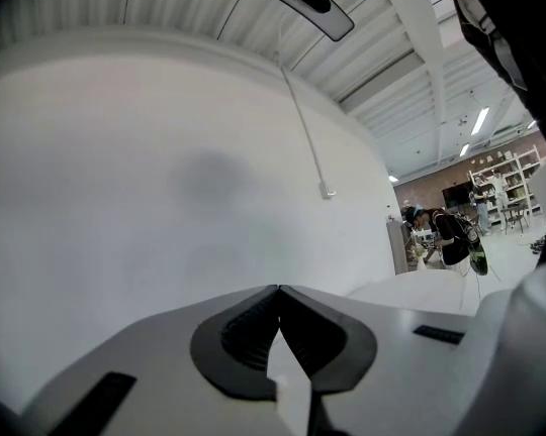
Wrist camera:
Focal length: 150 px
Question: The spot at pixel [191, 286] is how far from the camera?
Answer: 39.0 cm

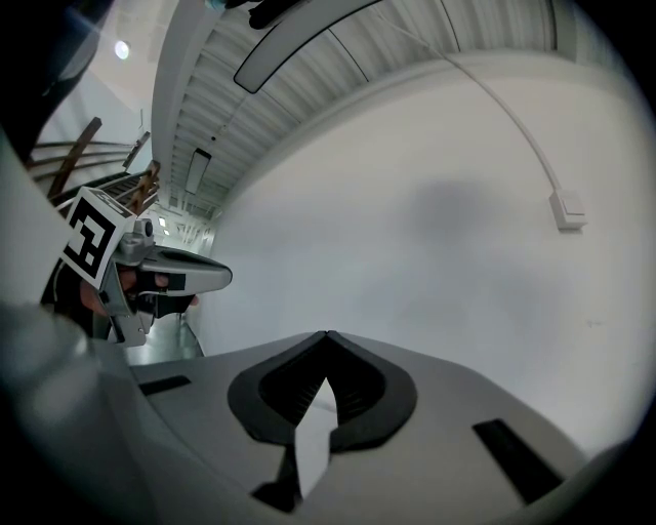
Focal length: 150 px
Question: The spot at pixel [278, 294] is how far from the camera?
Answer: 70.6 cm

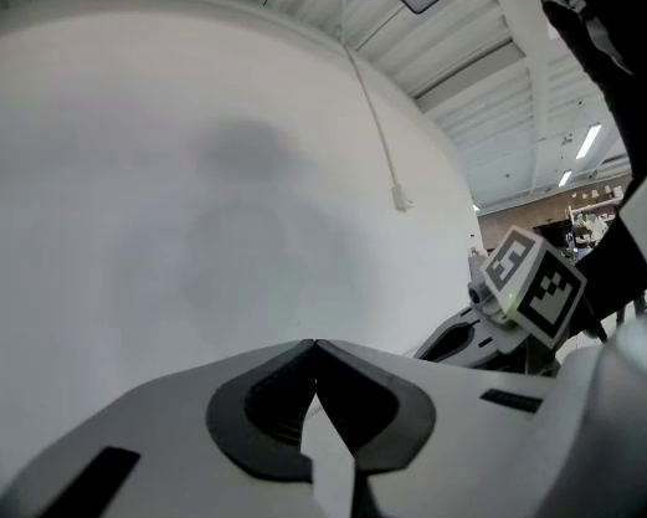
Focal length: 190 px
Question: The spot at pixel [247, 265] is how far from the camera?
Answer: 35.2 cm

